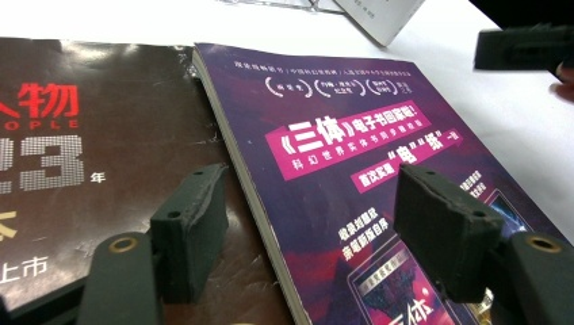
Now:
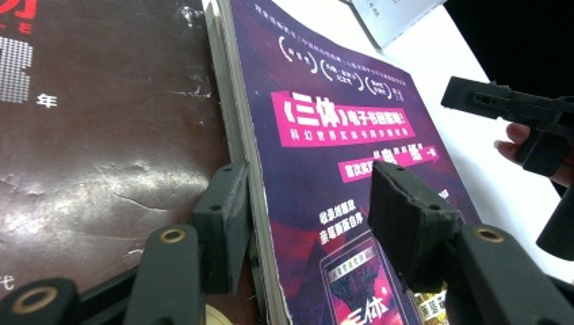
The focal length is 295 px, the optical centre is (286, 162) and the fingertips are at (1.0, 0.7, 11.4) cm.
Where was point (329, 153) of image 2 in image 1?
[338, 169]
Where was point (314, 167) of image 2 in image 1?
[324, 188]
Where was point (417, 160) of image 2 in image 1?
[438, 148]
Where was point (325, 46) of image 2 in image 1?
[317, 65]
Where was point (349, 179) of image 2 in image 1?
[366, 188]
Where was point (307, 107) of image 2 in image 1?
[308, 133]
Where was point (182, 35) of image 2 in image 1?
[193, 92]
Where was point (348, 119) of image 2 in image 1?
[354, 129]
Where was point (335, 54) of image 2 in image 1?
[329, 69]
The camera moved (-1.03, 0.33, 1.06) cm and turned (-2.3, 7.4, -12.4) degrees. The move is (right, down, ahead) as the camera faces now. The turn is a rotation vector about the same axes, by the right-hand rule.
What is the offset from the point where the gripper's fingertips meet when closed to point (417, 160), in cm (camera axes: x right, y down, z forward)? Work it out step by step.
Match in image 1: (438, 148)
Lens distortion: small
With the camera's turn undone = (438, 148) rotated by (2.3, -7.4, 12.4) degrees = (394, 165)
Shift in x = 394 − 417 = -23 px
Pixels from centre = 394 − 286 = 108 px
Depth = (focal length × move right − pixels from centre × move ahead) ÷ shift = (295 × (-1.03) − 108 × 1.06) ÷ (-23) = (-303.85 − 114.48) ÷ (-23) = -418.33 ÷ (-23) = 18.2 cm
Right of the camera = (x − centre x) × depth ÷ focal length = (417 − 286) × 18.2 ÷ 295 = 8.1 cm
Down from the camera = (y − centre y) × depth ÷ focal length = (160 − 162) × 18.2 ÷ 295 = -0.1 cm
From the fingertips = (right, down, depth) − fingertips = (8.1, -0.1, 18.2) − (1.0, 0.7, 11.4) = (7.1, -0.8, 6.8) cm
Would the fingertips close on that exact spot? no
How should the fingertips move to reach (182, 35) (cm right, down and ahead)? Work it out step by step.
Match in image 1: (193, 92)
Lens distortion: small
With the camera's turn undone = (193, 92) rotated by (2.3, -7.4, 12.4) degrees = (168, 52)
Shift in y = 52 − 35 = 17 px
Pixels from centre = 52 − 162 = -110 px
Depth = (focal length × move down − pixels from centre × move ahead) ÷ shift = (295 × 0.33 − (-110) × 1.06) ÷ 17 = (97.35 − (-116.6)) ÷ 17 = 213.95 ÷ 17 = 12.6 cm
Right of the camera = (x − centre x) × depth ÷ focal length = (182 − 286) × 12.6 ÷ 295 = -4.4 cm
Down from the camera = (y − centre y) × depth ÷ focal length = (35 − 162) × 12.6 ÷ 295 = -5.4 cm
From the fingertips = (right, down, depth) − fingertips = (-4.4, -5.4, 12.6) − (1.0, 0.7, 11.4) = (-5.4, -6.1, 1.2) cm
Would the fingertips close on that exact spot? no
